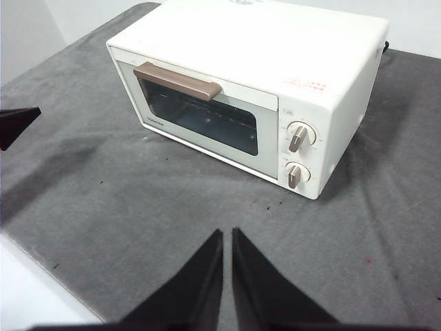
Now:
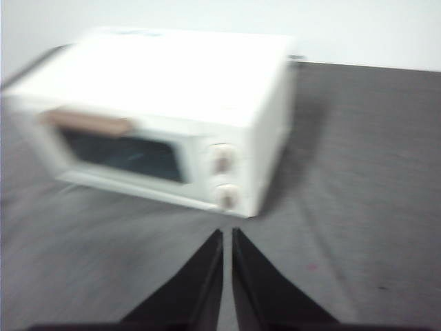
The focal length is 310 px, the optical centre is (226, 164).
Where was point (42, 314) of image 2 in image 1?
[115, 241]
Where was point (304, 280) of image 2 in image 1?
[356, 270]
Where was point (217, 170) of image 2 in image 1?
[291, 147]
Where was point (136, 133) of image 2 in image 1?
[222, 98]
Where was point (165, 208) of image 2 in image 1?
[231, 173]
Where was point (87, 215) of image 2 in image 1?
[162, 165]
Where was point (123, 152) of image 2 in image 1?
[205, 114]
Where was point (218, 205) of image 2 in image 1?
[284, 181]
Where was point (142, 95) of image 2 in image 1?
[235, 63]
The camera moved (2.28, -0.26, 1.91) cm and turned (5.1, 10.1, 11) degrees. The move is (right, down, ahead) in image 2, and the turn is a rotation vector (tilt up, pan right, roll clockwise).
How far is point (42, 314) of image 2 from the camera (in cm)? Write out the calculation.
In image 1: (115, 241)
Lens distortion: small
With the camera's turn undone = (115, 241) rotated by (-5.1, -10.1, -11) degrees = (66, 307)
Parallax in x = 66 - 42 = 24 px
Pixels from centre = 66 - 226 = -160 px
Depth = (focal length * move right - pixels from centre * move ahead) / parallax = (310 * 2.28 - (-160) * 1.91) / 24 = (706.8 - (-305.6)) / 24 = 1012.4 / 24 = 42.2 cm
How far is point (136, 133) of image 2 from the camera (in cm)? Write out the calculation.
In image 1: (222, 98)
Lens distortion: small
With the camera's turn undone = (222, 98) rotated by (-5.1, -10.1, -11) degrees = (157, 132)
Parallax in x = 157 - 136 = 21 px
Pixels from centre = 157 - 226 = -69 px
Depth = (focal length * move right - pixels from centre * move ahead) / parallax = (310 * 2.28 - (-69) * 1.91) / 21 = (706.8 - (-131.79)) / 21 = 838.59 / 21 = 39.9 cm
